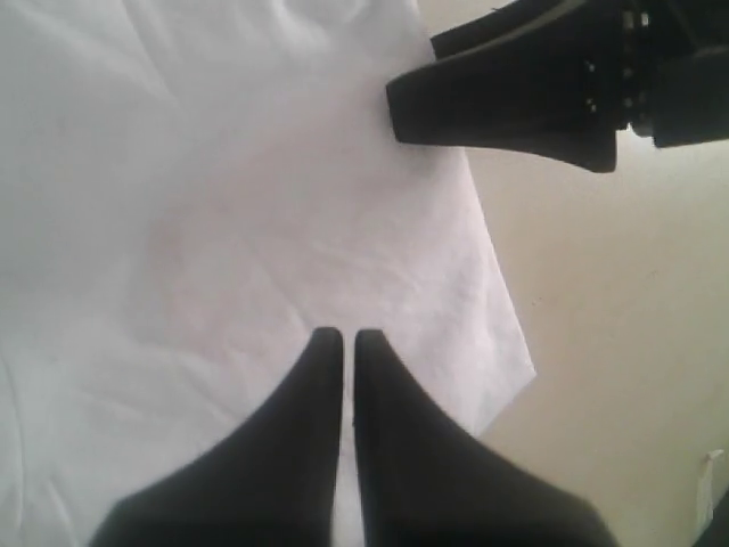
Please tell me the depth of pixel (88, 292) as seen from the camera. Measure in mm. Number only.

180

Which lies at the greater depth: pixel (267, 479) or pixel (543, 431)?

pixel (543, 431)

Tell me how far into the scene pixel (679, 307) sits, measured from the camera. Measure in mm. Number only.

376

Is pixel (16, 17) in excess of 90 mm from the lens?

Yes.

